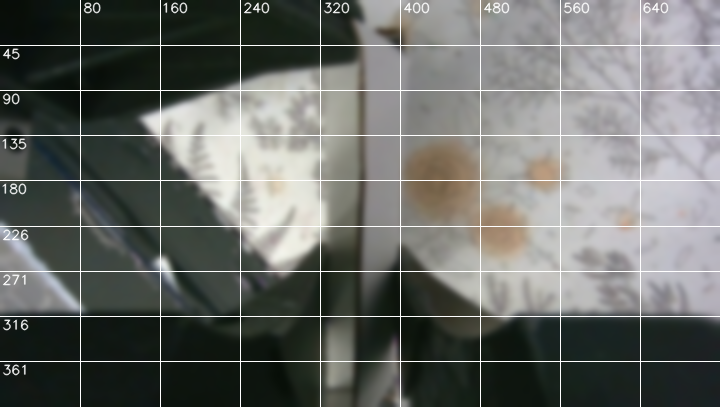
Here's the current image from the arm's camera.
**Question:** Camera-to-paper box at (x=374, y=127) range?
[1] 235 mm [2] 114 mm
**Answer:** 2

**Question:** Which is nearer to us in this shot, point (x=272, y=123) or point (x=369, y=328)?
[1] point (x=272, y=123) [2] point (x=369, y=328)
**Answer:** 2

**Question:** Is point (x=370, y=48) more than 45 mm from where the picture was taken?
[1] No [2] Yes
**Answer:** 2

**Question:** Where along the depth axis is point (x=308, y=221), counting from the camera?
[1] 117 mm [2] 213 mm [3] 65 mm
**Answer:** 2

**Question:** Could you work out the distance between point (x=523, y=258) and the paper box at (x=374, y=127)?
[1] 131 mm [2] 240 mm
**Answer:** 1

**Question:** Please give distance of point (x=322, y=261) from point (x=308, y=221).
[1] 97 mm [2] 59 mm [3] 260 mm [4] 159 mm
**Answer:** 1

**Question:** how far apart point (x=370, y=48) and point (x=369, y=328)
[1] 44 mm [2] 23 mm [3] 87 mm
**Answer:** 3

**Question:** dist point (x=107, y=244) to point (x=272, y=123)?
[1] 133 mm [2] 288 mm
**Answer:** 1

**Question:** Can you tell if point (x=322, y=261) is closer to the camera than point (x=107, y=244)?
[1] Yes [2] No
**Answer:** 1

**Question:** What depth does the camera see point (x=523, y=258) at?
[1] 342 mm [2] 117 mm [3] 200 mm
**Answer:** 3

